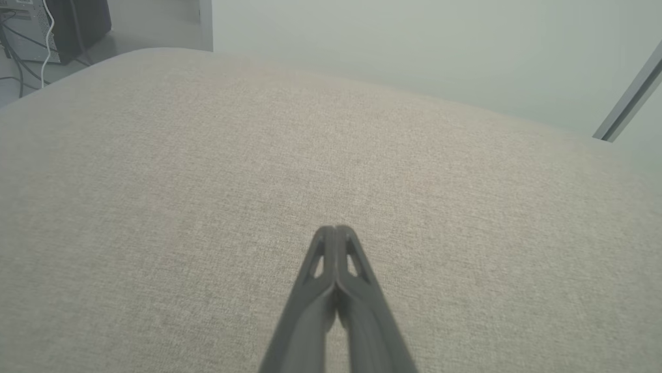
> Which of these is closer to the viewer: the surface at (287, 70) or the surface at (631, 101)? Tell me briefly.
That would be the surface at (287, 70).
> Which is nearer to the camera, would you say: the surface at (299, 33) or the surface at (576, 293)? Tell me briefly.
Pretty sure it's the surface at (576, 293).
> From the camera, how far is the surface at (527, 104)? Tell me briefly.
Somewhere near 72.5 cm.
